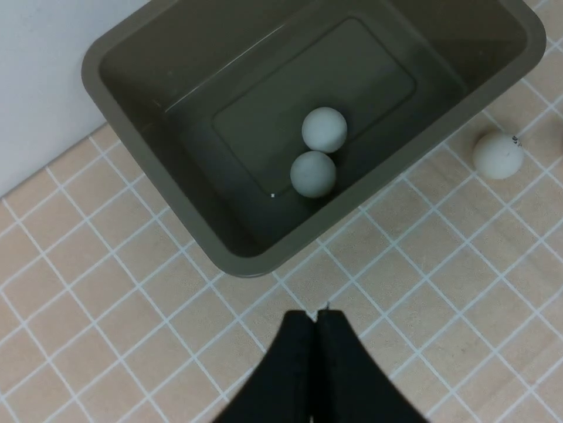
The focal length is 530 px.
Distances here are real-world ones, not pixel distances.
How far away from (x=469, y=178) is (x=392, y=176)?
0.126m

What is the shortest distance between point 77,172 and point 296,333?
1.428ft

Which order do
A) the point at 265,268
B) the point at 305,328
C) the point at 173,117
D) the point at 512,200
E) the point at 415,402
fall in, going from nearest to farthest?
the point at 305,328
the point at 265,268
the point at 415,402
the point at 512,200
the point at 173,117

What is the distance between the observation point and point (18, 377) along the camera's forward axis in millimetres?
445

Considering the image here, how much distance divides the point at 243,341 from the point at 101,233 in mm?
157

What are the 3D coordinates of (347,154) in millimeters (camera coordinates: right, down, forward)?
(59, -50, 470)

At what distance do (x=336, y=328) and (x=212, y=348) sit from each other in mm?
355

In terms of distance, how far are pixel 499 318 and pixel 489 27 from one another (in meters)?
0.235

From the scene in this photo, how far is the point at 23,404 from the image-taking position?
43.9cm

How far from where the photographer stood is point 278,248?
366 millimetres

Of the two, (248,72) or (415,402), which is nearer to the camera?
(415,402)

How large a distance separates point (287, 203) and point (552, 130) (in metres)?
0.250

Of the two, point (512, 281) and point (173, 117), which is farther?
point (173, 117)

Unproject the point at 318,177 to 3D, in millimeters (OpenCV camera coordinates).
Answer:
(31, -28, 434)

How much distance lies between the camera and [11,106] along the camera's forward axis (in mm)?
402

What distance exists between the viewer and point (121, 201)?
47.9 centimetres

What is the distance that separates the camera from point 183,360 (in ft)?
1.443

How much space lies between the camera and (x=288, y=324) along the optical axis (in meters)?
0.107

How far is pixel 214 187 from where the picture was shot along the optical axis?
46.6 cm

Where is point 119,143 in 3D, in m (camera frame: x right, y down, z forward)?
(-0.148, -0.063, 0.494)

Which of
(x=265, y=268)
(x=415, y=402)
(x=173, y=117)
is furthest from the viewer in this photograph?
(x=173, y=117)

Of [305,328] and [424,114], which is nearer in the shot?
[305,328]

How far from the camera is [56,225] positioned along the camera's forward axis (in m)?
0.477
